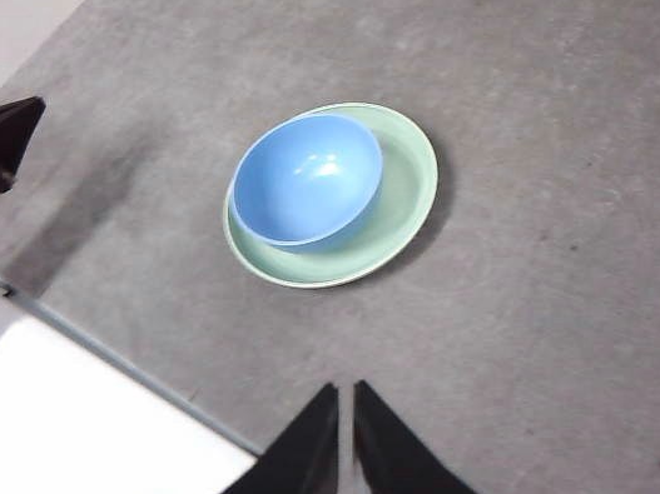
- I want to know how far the point at (198,325) is from the camera. A rough figure will do. Tell me briefly.
- Somewhere near 50 centimeters.
- From the camera's point of view, how much farther is the blue bowl located at (309,178) than the point at (542,313)? A rough figure will do. Tell me briefly. Don't guess: give absent if it isn't shown.
- Looks like 11 centimeters.
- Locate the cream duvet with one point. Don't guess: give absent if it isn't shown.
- absent
